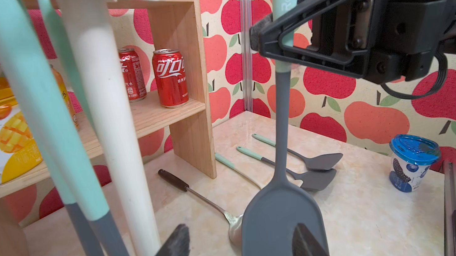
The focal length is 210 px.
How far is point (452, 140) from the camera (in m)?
0.580
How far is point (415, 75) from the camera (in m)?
0.112
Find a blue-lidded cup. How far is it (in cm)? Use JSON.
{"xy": [414, 163], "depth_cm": 47.0}
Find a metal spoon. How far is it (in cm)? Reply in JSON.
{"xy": [174, 180], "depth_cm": 56.4}
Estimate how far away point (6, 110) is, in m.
0.253
